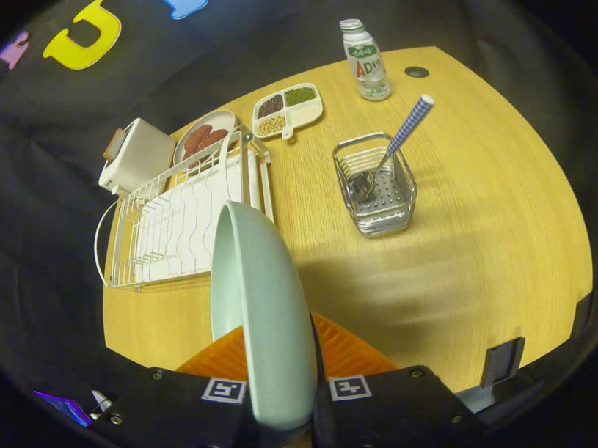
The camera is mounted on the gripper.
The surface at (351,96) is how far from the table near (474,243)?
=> About 15.2in.
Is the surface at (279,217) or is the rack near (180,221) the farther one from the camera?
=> The rack near (180,221).
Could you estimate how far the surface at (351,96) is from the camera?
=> About 16.4in.
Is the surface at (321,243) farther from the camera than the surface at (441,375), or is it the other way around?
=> The surface at (321,243).
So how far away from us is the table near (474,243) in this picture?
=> About 9.5in.
